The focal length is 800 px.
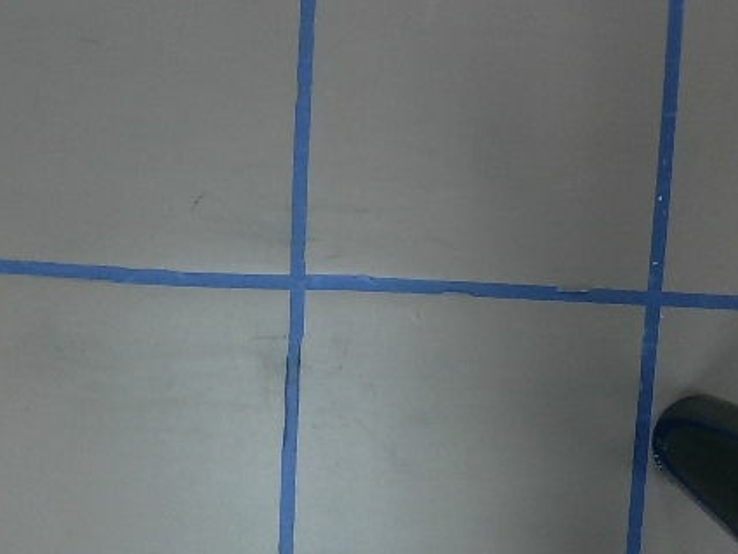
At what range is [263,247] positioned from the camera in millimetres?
549

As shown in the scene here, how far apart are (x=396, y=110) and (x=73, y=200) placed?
227mm

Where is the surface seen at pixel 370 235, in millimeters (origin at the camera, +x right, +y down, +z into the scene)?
(1, -28, 546)

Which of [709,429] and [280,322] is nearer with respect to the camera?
[709,429]

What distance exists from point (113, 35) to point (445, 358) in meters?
0.31

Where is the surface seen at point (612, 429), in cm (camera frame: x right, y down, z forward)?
(16.6, 10.5, 54.2)

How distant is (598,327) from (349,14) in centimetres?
26.6

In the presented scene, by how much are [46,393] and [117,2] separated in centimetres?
26.9

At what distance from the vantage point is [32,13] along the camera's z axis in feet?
1.81

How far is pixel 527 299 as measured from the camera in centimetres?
54.2

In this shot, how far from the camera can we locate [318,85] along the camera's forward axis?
54.5cm

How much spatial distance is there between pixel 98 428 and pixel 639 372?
1.231 feet

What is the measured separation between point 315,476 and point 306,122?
24.2 centimetres

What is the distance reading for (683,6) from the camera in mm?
535

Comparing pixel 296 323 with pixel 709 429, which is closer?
pixel 709 429

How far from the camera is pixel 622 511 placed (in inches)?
21.36

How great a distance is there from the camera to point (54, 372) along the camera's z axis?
1.825ft

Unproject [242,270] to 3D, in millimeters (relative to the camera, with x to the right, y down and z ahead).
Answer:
(-86, -5, 550)

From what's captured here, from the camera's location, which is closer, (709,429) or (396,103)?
(709,429)

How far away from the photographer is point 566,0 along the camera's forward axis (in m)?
0.54

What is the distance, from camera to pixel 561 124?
539 millimetres
